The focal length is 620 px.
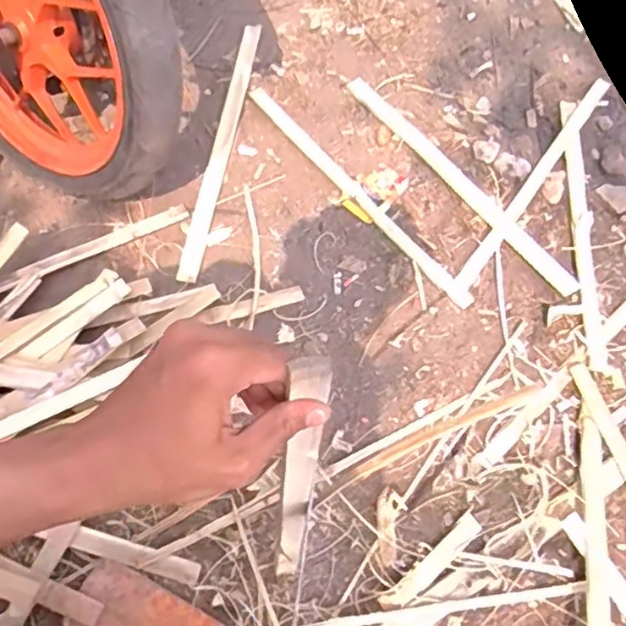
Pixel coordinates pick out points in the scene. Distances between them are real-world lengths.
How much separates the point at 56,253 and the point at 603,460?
0.837m

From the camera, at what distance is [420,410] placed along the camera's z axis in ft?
2.791

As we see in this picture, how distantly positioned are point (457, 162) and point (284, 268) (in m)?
0.363

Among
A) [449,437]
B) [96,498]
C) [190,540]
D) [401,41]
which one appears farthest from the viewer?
[401,41]

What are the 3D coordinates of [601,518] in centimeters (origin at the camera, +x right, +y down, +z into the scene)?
(35.7, 25.6, 76.6)

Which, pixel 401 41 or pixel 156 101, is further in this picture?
pixel 401 41

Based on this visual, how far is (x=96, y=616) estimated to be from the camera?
67.6 centimetres

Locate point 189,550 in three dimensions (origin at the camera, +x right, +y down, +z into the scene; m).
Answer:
(-0.150, 0.290, 0.751)

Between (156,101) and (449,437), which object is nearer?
(156,101)

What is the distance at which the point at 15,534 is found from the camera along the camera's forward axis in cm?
29.0

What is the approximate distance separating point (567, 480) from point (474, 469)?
0.118 m

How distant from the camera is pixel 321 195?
1.010 m

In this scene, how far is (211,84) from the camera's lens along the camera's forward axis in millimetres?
1112

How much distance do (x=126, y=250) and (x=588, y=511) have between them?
0.737 m

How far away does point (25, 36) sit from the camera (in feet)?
2.671

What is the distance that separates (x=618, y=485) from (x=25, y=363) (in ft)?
2.597

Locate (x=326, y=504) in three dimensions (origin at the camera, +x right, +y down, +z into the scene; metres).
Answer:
(0.018, 0.245, 0.787)

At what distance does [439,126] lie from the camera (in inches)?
43.13

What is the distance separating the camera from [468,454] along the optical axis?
82.0 cm

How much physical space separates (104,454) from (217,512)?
511 mm

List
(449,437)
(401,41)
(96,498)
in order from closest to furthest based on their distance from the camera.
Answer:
(96,498) < (449,437) < (401,41)

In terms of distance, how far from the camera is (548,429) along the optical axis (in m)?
0.840
